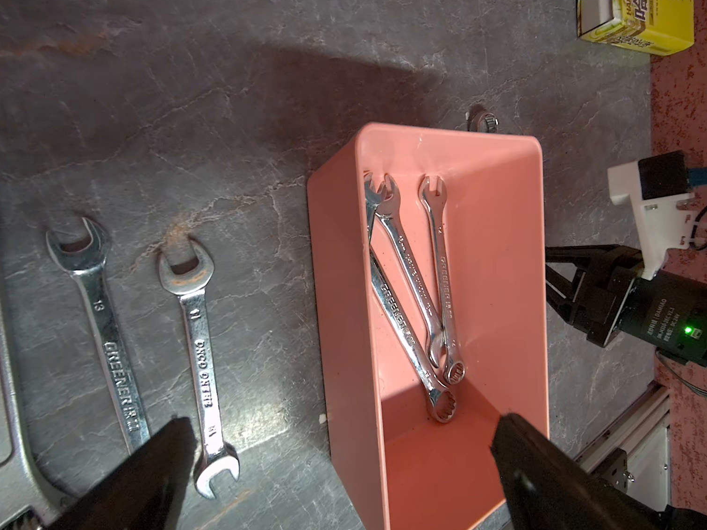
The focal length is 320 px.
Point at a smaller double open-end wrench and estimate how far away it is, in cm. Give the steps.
Position in the image: (200, 354)
Opposite edges: (184, 260), (221, 472)
Apparent size = √((221 − 184)² + (472 − 260)²) = 215 px
Physical size ≈ 12.8 cm
Depth = focal length × physical size ÷ apparent size = 320 × 12.8 ÷ 215 = 19.1 cm
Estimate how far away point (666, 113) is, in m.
0.552
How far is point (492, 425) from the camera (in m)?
0.275
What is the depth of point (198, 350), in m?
0.191
